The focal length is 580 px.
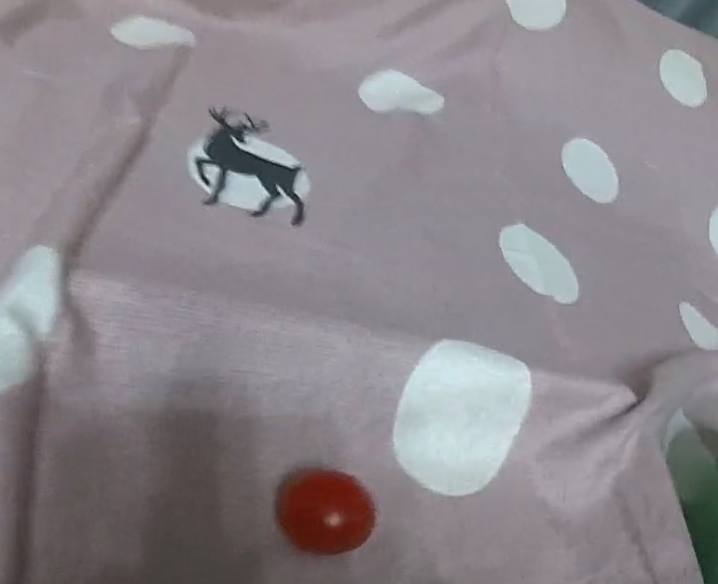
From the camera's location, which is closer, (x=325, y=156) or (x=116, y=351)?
(x=116, y=351)

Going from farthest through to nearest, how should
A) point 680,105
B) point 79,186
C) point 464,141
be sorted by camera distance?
1. point 680,105
2. point 464,141
3. point 79,186

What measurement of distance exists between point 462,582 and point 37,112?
31.2 centimetres

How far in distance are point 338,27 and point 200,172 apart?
24.6 centimetres

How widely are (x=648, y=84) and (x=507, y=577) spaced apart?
1.781ft

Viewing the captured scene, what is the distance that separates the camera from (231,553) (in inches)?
6.47

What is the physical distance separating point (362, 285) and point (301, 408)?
3.53 inches

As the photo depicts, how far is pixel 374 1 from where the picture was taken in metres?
0.46

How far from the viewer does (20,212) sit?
22.2 cm

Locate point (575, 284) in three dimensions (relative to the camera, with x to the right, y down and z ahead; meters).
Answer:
(0.151, -0.011, 0.386)

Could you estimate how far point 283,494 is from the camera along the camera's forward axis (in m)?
0.18

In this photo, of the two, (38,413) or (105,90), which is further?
(105,90)

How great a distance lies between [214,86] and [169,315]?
0.23 m

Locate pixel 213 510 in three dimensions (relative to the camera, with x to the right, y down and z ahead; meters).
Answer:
(-0.047, 0.069, 0.170)

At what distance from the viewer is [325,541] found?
168mm

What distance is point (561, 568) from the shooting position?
0.701ft

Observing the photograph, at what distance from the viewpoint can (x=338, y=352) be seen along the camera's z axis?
0.21 m

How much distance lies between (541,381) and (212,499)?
15.5cm

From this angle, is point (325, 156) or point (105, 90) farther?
point (325, 156)

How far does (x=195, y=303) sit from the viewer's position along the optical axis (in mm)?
193

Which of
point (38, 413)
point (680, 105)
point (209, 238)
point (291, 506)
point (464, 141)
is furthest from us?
point (680, 105)

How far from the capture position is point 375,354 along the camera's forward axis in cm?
21.7

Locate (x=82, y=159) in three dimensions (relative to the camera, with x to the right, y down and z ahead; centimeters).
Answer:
(-12.9, -7.0, 24.9)
